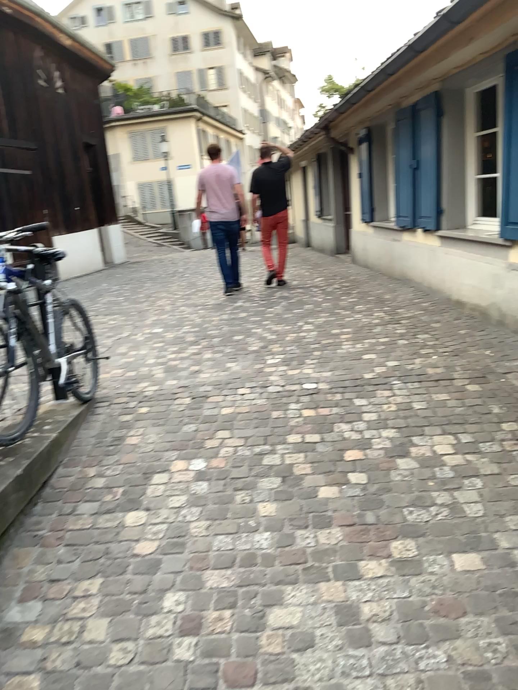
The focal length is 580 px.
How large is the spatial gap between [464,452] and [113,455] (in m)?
1.74

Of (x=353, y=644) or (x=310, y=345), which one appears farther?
(x=310, y=345)

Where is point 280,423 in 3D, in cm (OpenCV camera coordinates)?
(11, 44, 317)

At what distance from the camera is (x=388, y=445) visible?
2848mm

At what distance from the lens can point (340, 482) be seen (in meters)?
2.56

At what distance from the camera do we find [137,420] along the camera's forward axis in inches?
133

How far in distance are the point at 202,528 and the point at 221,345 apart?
2530 millimetres

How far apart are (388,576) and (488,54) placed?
12.7ft

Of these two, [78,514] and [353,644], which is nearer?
[353,644]

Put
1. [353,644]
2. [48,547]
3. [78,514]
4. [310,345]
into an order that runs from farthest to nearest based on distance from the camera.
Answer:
[310,345] → [78,514] → [48,547] → [353,644]

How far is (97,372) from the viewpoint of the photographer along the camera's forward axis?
135 inches

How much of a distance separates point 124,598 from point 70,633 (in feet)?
0.65

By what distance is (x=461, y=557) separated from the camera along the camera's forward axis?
203cm

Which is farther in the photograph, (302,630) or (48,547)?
(48,547)

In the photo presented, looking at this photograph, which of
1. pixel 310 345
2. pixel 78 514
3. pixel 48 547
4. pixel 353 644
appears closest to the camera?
pixel 353 644

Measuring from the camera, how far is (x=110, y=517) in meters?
2.45

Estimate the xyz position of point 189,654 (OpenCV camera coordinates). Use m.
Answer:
(-0.21, 0.94, 1.73)

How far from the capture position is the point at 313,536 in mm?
2219

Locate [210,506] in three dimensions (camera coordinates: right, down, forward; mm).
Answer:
(-212, 701, 2465)

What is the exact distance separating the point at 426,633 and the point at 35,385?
191cm

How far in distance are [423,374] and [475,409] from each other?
2.01 feet

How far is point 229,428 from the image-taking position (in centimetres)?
316

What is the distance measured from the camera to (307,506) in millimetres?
2406
